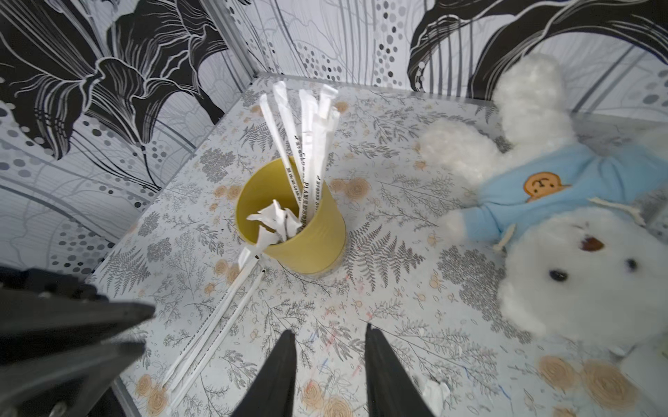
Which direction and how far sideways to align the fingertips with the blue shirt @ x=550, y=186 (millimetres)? 233 millimetres right
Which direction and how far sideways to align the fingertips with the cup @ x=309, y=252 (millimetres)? 27 millimetres left
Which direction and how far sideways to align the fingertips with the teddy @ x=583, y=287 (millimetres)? 224 millimetres right
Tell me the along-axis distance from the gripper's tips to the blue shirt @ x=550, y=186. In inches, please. 6.8 inches
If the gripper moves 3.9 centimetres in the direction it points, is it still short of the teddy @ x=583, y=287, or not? Yes
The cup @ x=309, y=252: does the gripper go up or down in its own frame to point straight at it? Down
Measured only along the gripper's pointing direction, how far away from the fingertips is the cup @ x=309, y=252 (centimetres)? 16.5 centimetres
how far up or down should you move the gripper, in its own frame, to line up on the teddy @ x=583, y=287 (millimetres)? 64 millimetres down
